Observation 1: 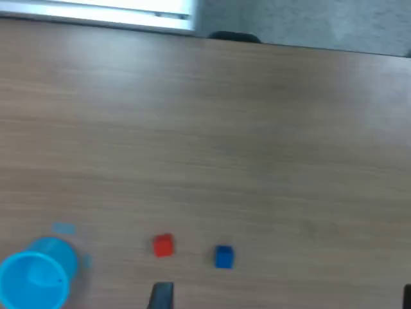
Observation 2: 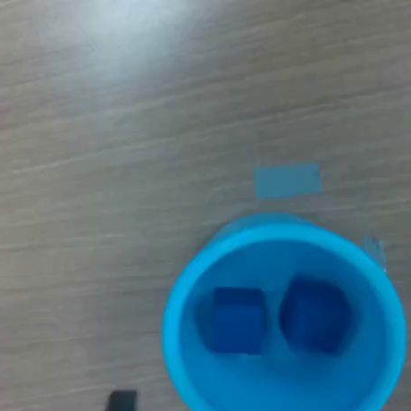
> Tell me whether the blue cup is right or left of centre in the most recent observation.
right
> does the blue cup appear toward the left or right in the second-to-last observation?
left
